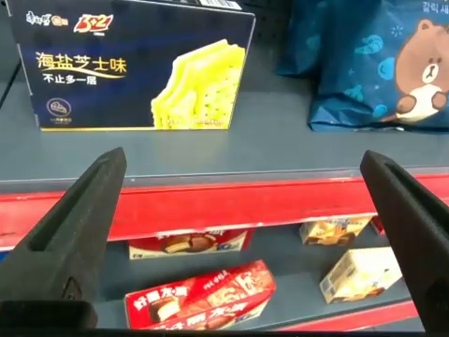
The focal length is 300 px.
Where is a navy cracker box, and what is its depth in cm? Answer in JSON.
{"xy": [133, 62], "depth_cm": 23.1}
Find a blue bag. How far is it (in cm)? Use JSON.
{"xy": [405, 42], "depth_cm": 29.8}
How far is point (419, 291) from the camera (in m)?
0.084
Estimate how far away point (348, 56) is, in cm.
31.5
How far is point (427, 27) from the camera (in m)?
0.296
